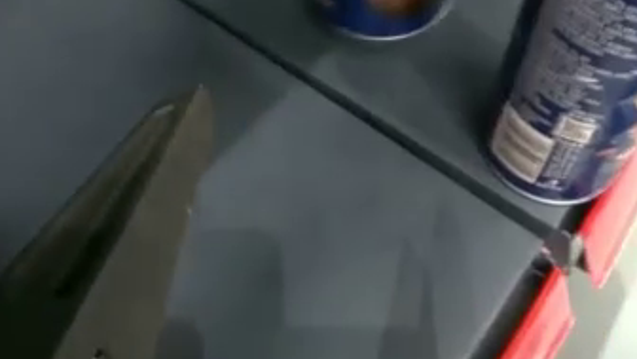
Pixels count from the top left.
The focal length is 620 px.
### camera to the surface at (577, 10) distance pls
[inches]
6.9 inches

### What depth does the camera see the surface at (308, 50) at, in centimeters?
31.6 centimeters

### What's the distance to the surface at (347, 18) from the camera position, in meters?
0.296 meters

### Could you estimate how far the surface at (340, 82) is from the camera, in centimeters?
30.5 centimeters

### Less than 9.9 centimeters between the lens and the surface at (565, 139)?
no

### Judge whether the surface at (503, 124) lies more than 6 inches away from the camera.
yes

